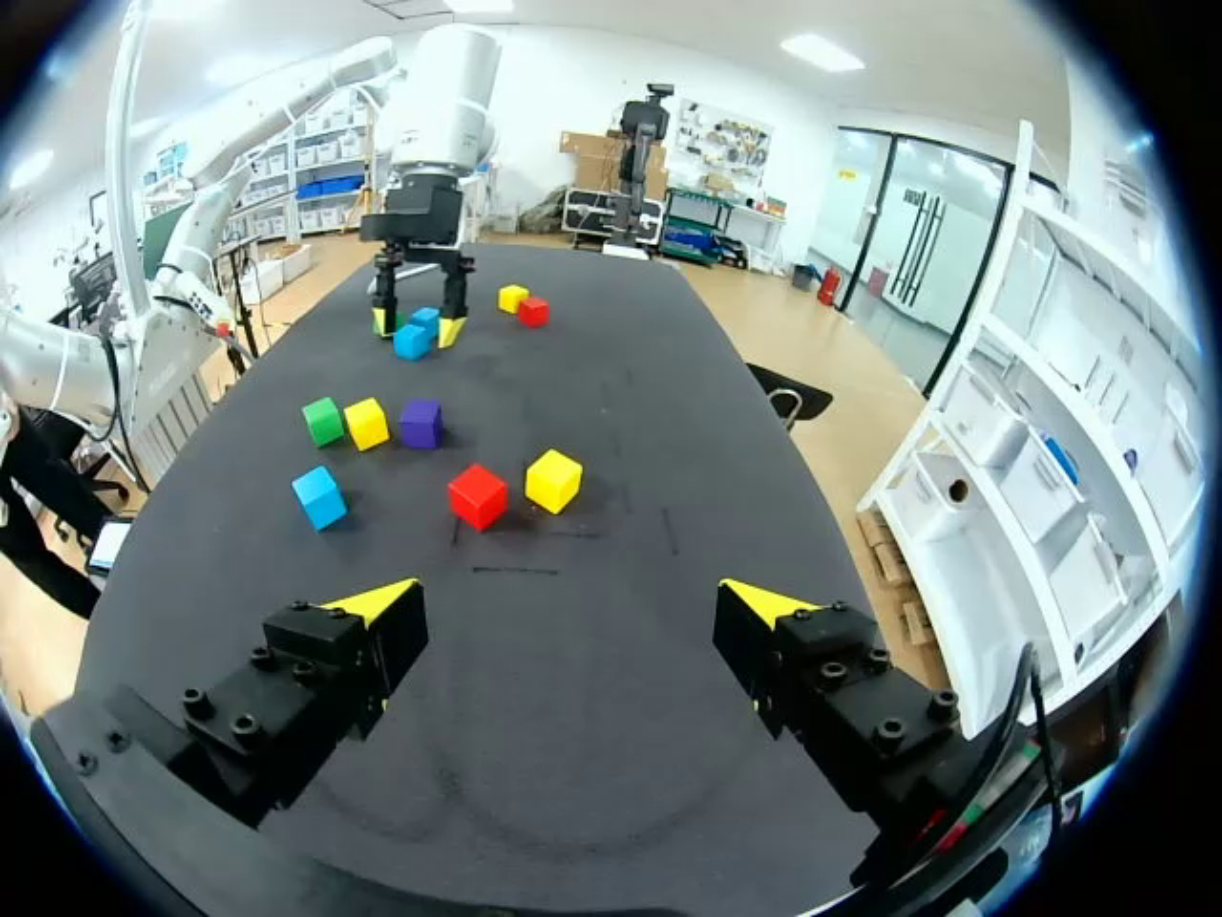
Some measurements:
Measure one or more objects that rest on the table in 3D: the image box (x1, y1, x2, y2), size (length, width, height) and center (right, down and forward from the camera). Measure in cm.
- red cube: [449, 464, 510, 531], [3.4, 3.1, 3.0], [-9.4, 3.1, 27.9] cm
- yellow cube: [525, 449, 582, 514], [3.4, 3.1, 3.1], [-4.3, 2.0, 30.4] cm

